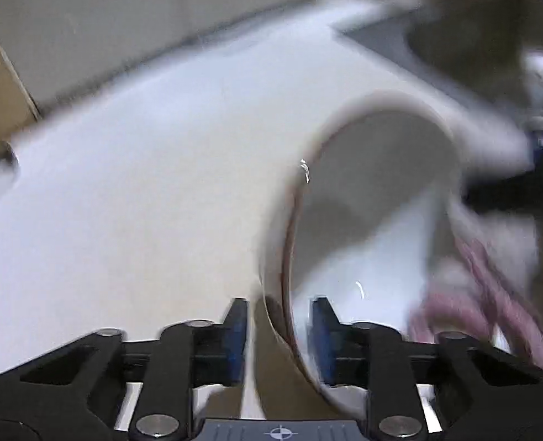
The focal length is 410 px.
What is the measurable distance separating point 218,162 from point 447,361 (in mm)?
260

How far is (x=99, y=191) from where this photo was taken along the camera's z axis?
12.39 inches

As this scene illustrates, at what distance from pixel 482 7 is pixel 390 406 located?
561 millimetres

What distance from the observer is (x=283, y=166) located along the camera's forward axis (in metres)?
0.304

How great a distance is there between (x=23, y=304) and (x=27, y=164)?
0.162 m

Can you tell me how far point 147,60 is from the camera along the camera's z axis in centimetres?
39.2

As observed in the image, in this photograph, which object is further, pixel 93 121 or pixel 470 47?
pixel 470 47

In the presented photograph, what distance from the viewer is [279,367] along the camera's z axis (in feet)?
0.693

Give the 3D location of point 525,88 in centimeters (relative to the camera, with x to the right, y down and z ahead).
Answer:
(38.1, -19.6, 51.6)

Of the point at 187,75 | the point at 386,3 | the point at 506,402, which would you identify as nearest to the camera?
the point at 506,402

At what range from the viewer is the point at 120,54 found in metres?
0.371

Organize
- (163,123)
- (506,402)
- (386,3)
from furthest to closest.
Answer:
1. (386,3)
2. (163,123)
3. (506,402)

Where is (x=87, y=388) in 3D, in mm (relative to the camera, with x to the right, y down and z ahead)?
(-34, 32, 68)

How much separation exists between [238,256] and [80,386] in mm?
193

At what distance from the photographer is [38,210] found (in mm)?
311

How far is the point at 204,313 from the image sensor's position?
23.7 centimetres

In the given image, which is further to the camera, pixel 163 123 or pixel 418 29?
pixel 418 29

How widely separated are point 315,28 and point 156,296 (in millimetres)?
348

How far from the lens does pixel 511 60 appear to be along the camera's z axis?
519 millimetres

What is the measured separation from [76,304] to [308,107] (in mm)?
241

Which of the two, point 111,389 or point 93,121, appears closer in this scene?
point 111,389

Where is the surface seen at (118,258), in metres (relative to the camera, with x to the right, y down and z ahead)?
(-0.105, 0.027, 0.270)

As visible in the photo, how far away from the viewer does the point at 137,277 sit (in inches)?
10.19
